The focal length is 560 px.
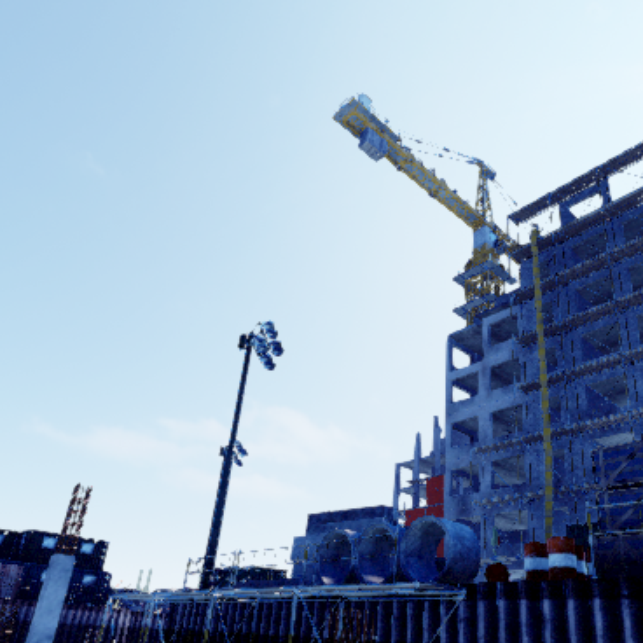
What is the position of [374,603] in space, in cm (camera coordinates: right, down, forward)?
(133, 697, 1298)

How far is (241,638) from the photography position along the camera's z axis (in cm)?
1644

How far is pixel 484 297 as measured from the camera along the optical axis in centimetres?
6192

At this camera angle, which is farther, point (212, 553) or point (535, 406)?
point (535, 406)

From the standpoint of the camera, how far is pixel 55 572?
61.2 feet

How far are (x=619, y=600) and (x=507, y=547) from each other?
3057 cm

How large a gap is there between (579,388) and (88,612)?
38.6 m

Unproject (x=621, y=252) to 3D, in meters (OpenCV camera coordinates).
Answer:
(20.97, -4.72, 37.53)

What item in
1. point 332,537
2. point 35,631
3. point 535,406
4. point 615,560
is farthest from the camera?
point 535,406

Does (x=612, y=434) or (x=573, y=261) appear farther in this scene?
(x=573, y=261)

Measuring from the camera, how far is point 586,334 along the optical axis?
126ft

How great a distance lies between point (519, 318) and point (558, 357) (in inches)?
216

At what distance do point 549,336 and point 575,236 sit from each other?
833cm

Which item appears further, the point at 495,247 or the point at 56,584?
the point at 495,247

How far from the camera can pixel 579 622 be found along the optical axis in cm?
893

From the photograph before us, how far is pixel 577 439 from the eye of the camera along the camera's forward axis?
1390 inches

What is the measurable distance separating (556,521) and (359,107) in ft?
144

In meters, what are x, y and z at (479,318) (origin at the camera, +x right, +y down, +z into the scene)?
(15.75, -0.08, 53.93)

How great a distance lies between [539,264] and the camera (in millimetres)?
41634

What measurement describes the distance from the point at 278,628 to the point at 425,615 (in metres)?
5.81

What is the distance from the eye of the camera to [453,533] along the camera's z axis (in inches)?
499

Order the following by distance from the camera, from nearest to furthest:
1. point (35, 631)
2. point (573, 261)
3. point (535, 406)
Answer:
point (35, 631)
point (535, 406)
point (573, 261)

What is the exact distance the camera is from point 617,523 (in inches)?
389
